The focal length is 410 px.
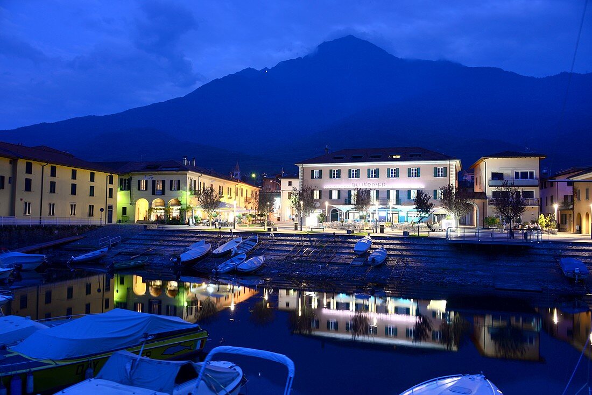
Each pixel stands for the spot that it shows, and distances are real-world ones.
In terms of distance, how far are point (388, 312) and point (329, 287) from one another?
23.3ft

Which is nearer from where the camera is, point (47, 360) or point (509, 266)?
point (47, 360)

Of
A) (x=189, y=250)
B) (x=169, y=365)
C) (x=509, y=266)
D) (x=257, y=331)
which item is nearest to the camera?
(x=169, y=365)

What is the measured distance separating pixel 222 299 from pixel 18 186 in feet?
104

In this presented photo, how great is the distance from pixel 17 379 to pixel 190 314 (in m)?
10.6

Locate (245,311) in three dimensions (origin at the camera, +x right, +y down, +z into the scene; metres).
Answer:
(-2.46, 5.50, 19.78)

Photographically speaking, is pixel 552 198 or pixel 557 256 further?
pixel 552 198

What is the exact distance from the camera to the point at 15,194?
41.7 metres

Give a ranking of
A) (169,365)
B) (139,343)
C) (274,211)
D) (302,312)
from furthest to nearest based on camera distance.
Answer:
(274,211), (302,312), (139,343), (169,365)

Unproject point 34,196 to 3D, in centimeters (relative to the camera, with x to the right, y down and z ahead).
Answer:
(-2795, -14, 4372)

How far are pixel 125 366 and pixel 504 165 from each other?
5160 centimetres

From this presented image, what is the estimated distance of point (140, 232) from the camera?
43375mm

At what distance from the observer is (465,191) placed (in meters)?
54.5

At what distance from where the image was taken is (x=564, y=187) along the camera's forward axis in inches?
1949

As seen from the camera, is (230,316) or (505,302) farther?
(505,302)

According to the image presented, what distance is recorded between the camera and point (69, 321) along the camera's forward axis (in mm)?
11859

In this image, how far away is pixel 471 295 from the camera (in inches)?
960

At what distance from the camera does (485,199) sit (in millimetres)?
50844

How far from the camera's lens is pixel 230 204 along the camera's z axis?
60.8 meters

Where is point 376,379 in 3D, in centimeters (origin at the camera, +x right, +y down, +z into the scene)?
(232, 523, 1179)

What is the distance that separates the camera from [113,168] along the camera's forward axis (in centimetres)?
6159

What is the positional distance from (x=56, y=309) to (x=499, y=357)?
19.5m

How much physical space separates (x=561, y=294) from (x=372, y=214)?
87.9ft
